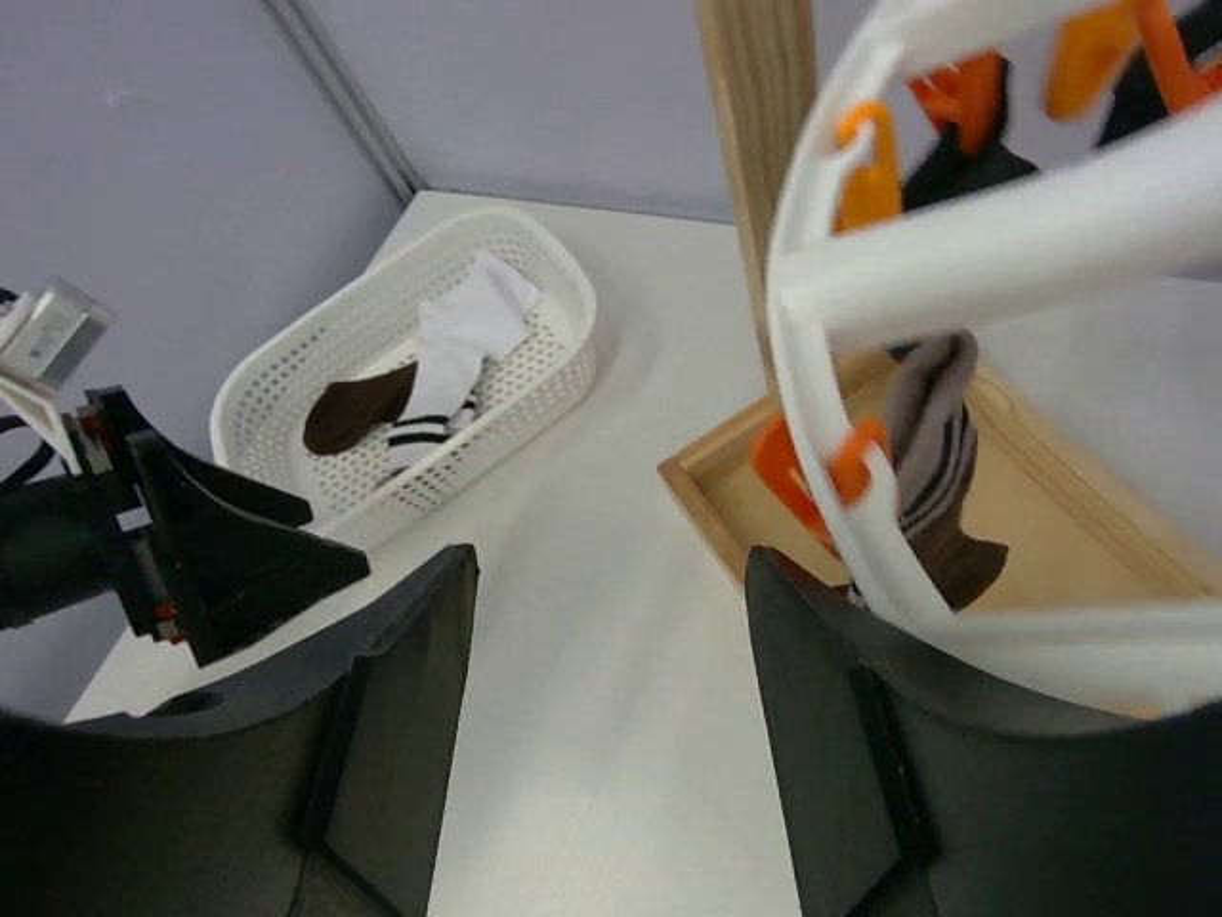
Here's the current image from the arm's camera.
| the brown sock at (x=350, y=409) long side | 13.4cm. |
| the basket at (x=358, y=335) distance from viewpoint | 74.7cm. |
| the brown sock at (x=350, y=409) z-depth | 73.7cm. |
